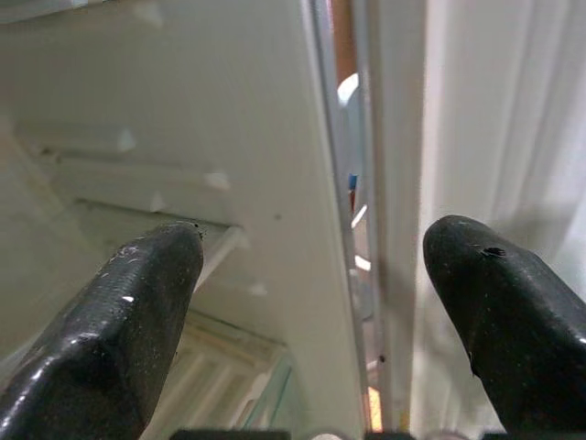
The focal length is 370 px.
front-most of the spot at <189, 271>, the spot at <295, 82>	The spot at <189, 271>.
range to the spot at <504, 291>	68 millimeters.
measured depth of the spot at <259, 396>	377 millimeters.
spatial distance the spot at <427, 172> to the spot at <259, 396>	285 millimeters.
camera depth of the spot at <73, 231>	434 millimeters.
